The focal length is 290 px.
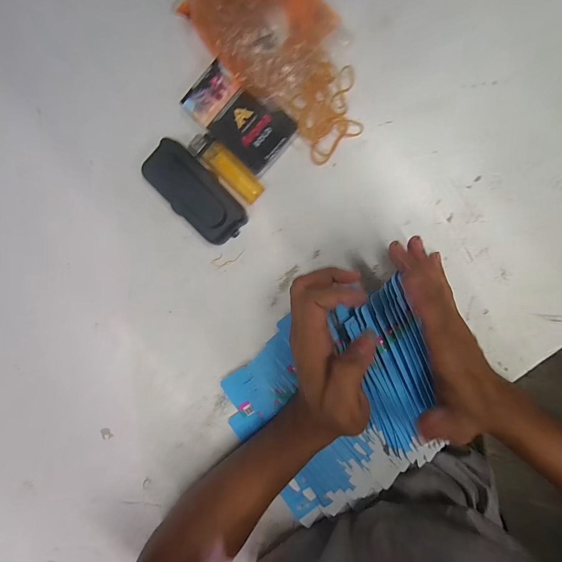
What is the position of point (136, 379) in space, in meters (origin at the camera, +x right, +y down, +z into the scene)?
(-0.160, 0.109, 0.325)

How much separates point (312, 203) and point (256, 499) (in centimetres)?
28.4

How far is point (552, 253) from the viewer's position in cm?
29.1

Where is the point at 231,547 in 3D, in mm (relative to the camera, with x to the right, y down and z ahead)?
(-46, 251, 276)

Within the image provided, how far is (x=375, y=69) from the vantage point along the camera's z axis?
275 mm

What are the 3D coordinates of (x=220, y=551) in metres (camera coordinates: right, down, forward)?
(-0.055, 0.248, 0.268)

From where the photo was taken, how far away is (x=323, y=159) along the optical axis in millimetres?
287

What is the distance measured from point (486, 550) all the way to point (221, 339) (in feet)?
0.957

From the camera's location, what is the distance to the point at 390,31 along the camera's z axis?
0.272m

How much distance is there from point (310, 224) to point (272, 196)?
0.048 metres

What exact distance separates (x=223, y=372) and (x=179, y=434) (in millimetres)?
88

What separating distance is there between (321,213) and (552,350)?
27.5 centimetres

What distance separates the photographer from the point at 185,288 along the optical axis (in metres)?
0.312

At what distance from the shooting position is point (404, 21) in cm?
27.2

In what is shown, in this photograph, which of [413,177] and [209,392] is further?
[209,392]

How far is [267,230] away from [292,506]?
0.983 feet

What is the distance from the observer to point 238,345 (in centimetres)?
31.5

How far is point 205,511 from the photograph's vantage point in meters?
0.277

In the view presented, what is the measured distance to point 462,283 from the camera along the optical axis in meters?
0.296
